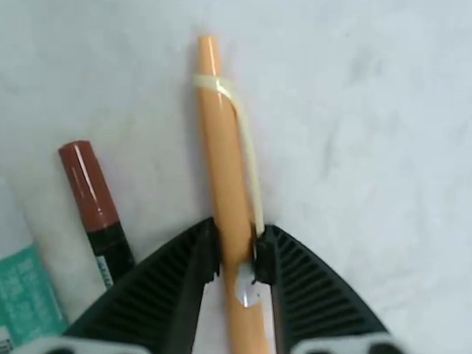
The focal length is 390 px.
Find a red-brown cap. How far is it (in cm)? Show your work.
Pixel: (96, 207)
Opposite edges: (73, 141), (103, 228)
Apparent size = √((103 − 73)² + (228 − 141)²) = 92 px
Actual size ≈ 2.6 cm
Depth = focal length × actual size / apparent size = 390 × 2.6 / 92 = 11.0 cm
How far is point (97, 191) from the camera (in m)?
0.12
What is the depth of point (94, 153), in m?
0.12
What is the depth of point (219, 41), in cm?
11.7
